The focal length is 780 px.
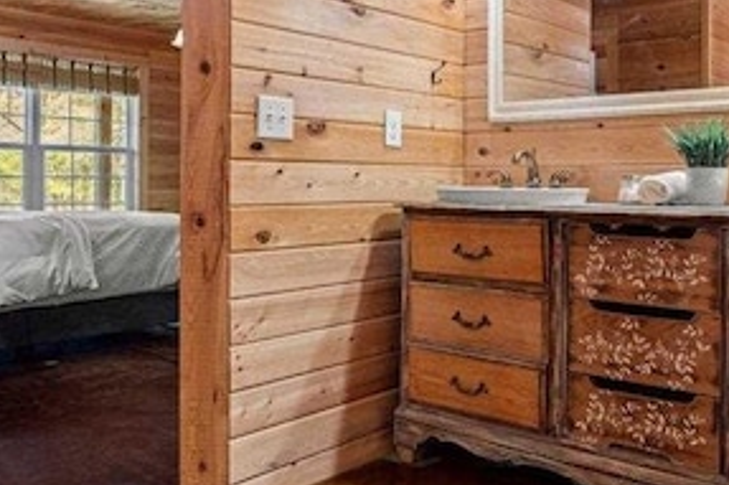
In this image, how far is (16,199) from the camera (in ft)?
22.3

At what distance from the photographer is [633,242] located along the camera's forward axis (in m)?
1.89

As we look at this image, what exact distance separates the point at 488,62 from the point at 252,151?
38.8 inches

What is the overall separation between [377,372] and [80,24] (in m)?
5.22

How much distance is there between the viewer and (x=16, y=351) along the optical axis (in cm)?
431

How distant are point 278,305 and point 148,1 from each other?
14.9 ft

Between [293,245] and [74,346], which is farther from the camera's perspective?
[74,346]

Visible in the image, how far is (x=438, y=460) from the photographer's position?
2.59 m

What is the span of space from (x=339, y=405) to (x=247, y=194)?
29.6 inches

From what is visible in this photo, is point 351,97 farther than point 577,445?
Yes

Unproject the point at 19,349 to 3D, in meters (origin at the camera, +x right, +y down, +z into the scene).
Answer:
(-1.63, 0.50, 4.26)

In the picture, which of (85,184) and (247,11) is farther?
(85,184)

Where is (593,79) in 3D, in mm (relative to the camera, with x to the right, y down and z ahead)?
(759, -540, 2466)

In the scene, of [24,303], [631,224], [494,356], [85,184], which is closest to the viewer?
[631,224]

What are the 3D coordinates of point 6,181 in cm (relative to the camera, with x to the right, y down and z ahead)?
(-273, -51, 672)

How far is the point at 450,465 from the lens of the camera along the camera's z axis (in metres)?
2.54

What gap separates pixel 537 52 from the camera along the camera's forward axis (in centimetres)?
262

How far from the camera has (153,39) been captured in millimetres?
7214

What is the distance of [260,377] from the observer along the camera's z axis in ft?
7.57

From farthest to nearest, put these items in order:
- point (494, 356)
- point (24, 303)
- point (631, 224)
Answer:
point (24, 303) → point (494, 356) → point (631, 224)

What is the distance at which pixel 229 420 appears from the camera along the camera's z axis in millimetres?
2248

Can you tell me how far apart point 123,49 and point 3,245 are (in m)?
3.53

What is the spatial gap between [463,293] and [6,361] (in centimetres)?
280
